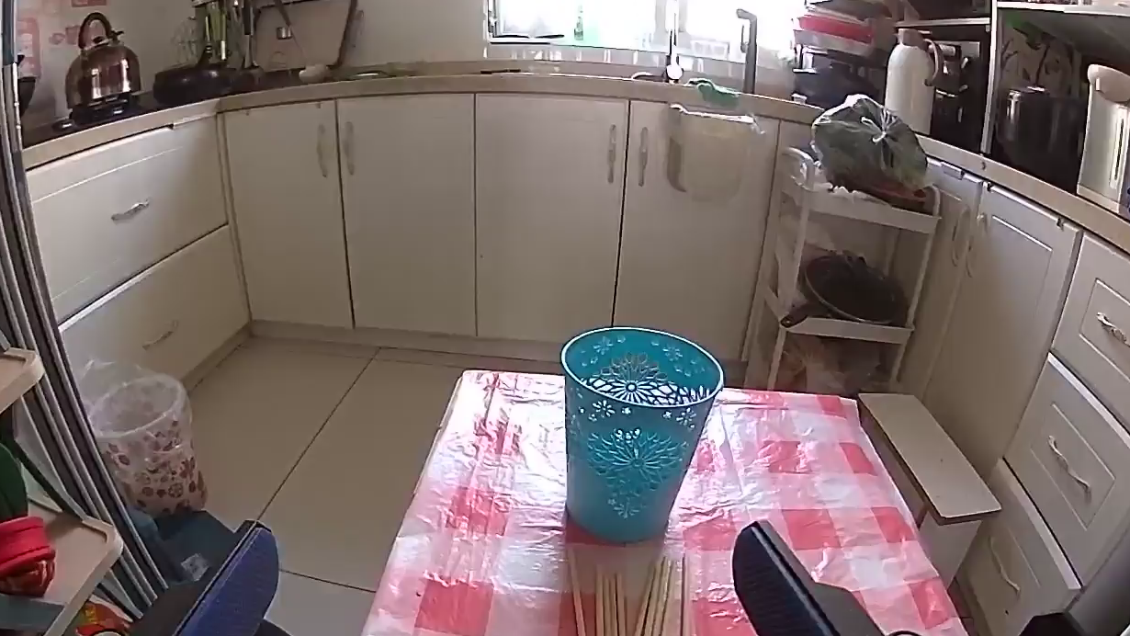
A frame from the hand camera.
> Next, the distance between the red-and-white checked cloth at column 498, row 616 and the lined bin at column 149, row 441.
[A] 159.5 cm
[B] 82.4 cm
B
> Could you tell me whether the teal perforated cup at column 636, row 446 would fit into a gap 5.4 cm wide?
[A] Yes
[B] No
B
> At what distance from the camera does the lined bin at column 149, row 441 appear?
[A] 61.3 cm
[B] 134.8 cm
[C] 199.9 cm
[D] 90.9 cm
D
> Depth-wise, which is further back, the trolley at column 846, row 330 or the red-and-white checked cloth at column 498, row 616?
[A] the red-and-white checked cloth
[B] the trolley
B
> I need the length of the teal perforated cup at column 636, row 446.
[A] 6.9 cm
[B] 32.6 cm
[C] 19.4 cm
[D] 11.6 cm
C
